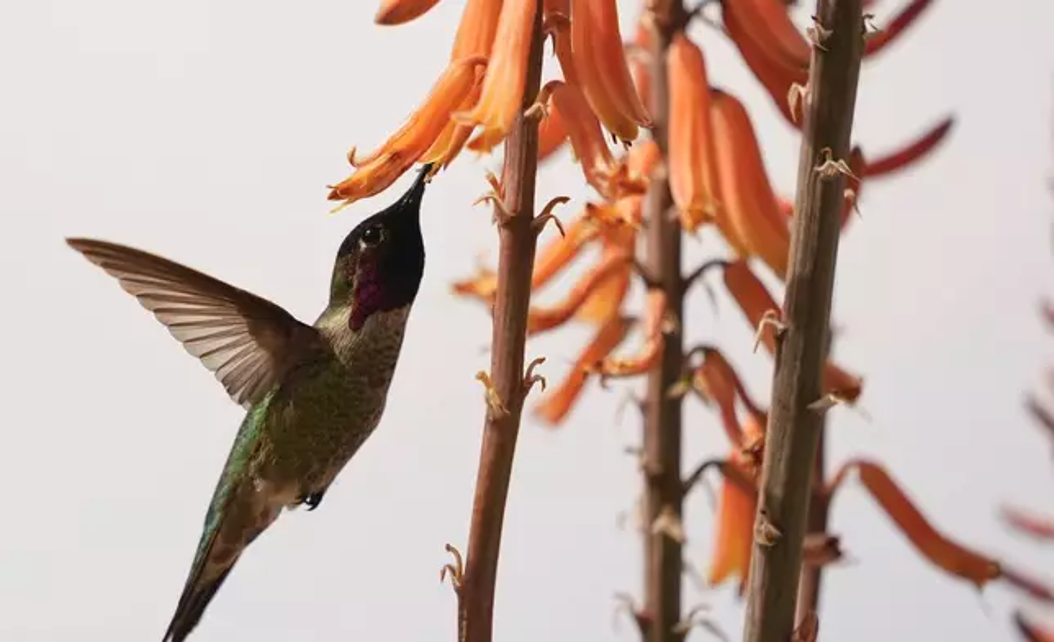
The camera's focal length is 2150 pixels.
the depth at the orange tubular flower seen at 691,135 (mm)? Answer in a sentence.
I'd estimate 419 millimeters.
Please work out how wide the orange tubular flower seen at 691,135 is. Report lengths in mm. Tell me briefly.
About 8 millimeters.
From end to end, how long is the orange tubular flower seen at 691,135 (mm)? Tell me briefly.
around 38 millimeters
